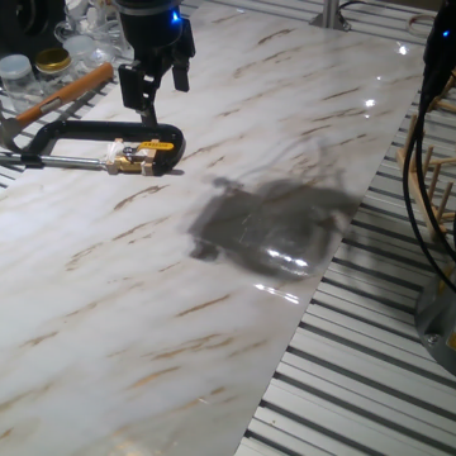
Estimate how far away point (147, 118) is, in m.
0.792
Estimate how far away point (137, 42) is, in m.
0.726
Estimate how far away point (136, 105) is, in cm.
75.5
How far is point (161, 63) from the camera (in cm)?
75.7
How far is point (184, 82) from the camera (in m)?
0.852
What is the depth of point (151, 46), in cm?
72.6
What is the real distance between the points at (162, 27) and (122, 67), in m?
0.072
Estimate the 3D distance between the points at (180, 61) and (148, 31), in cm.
9.8
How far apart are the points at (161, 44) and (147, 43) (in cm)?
1.7
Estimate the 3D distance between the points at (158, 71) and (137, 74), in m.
0.043
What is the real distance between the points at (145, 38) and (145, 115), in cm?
10.8
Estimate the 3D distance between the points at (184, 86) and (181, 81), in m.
0.009
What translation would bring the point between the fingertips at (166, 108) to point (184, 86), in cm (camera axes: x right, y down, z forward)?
2.4, -3.5, 1.6
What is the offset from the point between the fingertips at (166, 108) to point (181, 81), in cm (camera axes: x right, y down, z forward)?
2.1, -4.1, 1.1
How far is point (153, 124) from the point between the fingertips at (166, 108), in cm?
5.0
